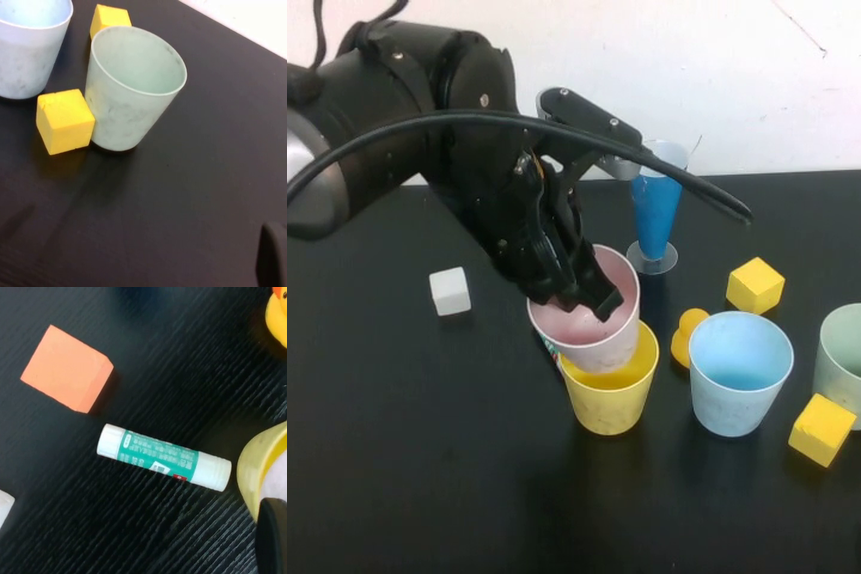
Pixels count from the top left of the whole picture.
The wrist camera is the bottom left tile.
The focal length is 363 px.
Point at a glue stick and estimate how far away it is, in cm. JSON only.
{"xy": [163, 457], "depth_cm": 22.8}
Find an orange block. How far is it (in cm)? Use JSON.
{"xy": [66, 368], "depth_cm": 21.6}
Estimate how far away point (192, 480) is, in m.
0.234
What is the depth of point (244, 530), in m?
0.246
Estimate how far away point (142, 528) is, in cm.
24.8
